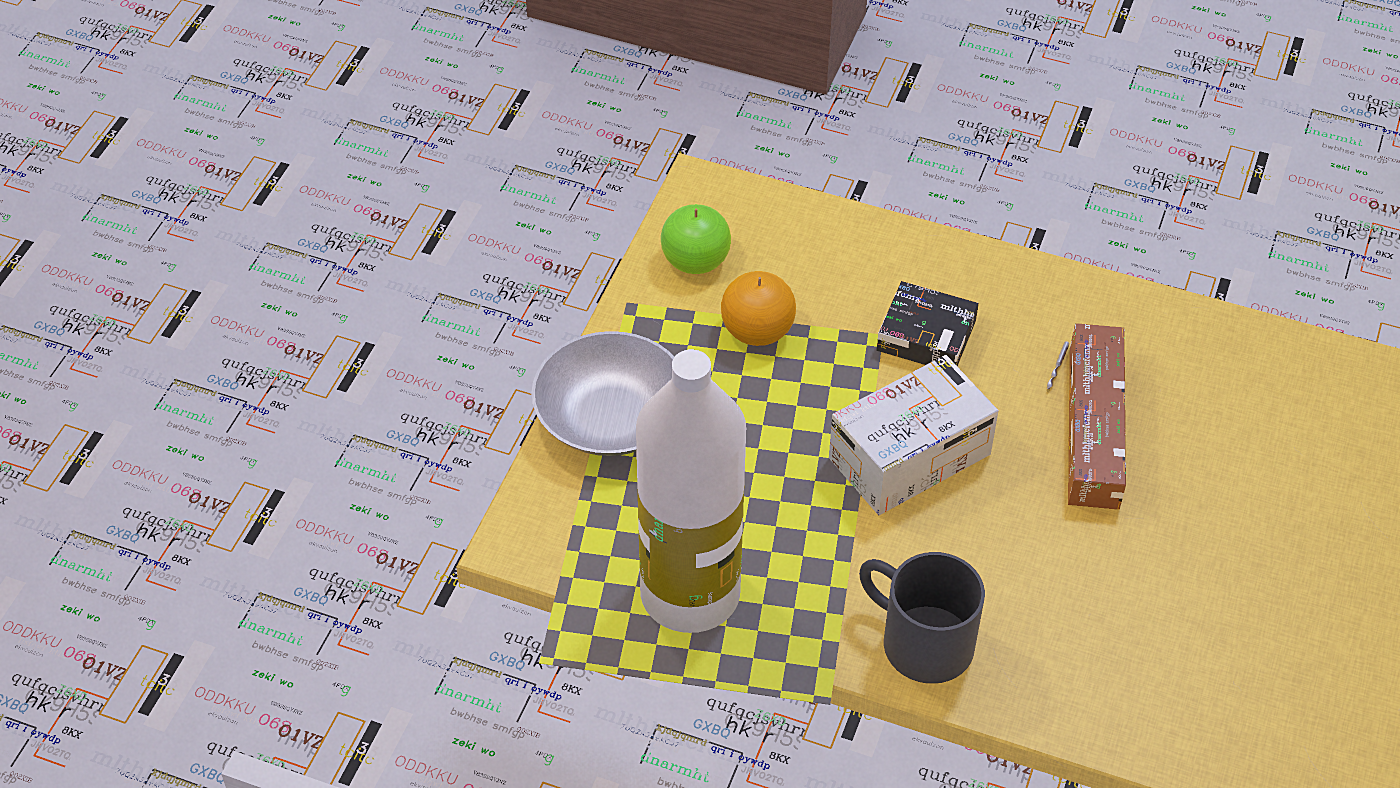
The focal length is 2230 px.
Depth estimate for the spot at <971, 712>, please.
6.2 feet
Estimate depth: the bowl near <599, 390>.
6.9 feet
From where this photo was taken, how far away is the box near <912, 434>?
6.5 feet
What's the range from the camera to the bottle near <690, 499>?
5.8 feet
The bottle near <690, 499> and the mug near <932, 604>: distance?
0.9 feet
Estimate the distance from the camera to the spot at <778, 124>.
11.6 feet
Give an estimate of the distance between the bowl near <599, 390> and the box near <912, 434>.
1.0 feet
